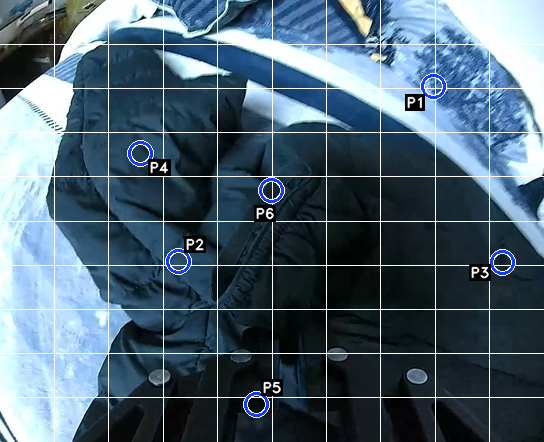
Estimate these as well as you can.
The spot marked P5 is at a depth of 63 mm.
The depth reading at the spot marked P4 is 191 mm.
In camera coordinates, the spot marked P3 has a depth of 213 mm.
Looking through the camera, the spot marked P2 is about 157 mm away.
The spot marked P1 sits 460 mm from the camera.
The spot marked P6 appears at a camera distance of 140 mm.
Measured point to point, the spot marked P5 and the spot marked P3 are 318 mm apart.
